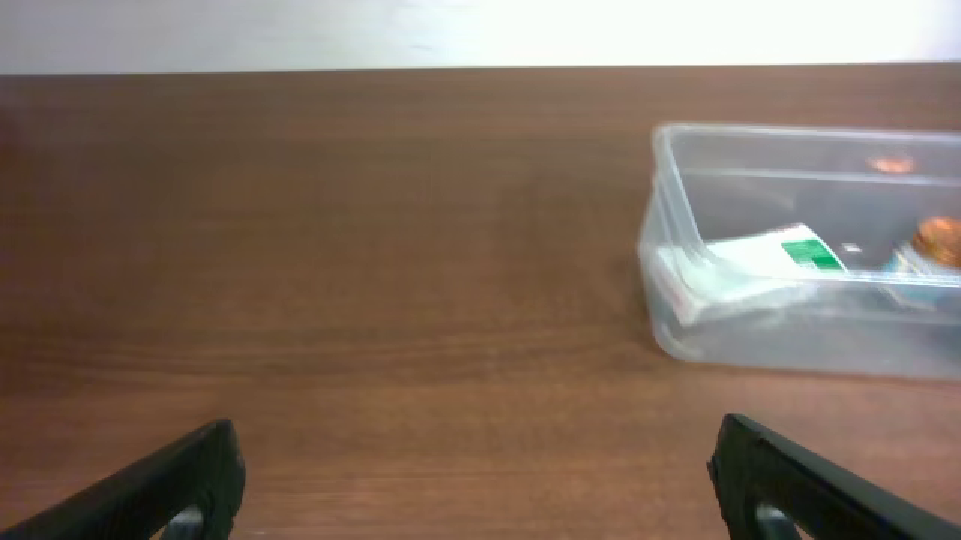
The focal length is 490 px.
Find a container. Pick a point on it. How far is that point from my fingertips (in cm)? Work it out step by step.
Where the fingertips would meet: pixel (476, 444), depth ≈ 9.5 cm
Container: pixel (753, 180), depth ≈ 35.0 cm
Forward = object depth - fingertip depth = 35.0 - 9.5 = 25.5 cm
Right of the fingertips ≈ 19.7 cm
Down from the fingertips ≈ -10.0 cm
Distance = √(forward² + right² + down²) = √(25.5² + 19.7² + (-10.0)²) = 33.7 cm
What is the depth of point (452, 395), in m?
0.30
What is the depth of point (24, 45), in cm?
56.7
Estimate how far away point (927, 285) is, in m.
0.25
